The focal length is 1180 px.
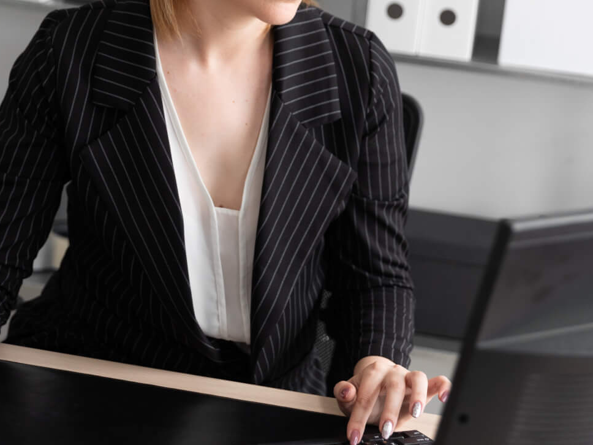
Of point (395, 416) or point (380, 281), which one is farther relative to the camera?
point (380, 281)

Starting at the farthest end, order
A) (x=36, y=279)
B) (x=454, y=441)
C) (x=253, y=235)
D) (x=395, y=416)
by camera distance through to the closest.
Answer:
(x=36, y=279) → (x=253, y=235) → (x=395, y=416) → (x=454, y=441)

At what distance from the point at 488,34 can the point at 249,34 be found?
1076 millimetres

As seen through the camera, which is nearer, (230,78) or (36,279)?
(230,78)

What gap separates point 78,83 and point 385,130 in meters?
0.39

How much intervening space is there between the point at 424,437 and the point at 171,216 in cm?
40

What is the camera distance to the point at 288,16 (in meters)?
1.38

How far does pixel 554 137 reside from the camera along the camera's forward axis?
251 cm

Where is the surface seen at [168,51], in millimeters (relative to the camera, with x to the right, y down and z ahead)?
(-162, -216, 1483)

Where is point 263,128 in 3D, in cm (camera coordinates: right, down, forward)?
(-4, -12, 147)

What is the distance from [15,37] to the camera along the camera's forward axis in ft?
8.55

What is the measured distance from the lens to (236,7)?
143cm

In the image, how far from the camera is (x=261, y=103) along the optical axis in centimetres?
148

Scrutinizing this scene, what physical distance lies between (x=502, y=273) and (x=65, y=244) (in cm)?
178

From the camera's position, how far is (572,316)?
0.77 m

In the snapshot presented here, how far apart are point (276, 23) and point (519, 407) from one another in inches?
29.1

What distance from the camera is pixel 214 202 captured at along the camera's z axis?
1462 millimetres

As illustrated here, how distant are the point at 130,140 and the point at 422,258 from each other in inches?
37.9

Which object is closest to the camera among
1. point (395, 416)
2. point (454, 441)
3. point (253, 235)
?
point (454, 441)

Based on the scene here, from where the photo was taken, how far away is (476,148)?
8.32ft

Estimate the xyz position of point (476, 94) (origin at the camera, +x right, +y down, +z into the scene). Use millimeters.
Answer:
(384, -274, 2511)

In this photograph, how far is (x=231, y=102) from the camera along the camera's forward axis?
1481 mm

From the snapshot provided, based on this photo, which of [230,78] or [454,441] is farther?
[230,78]
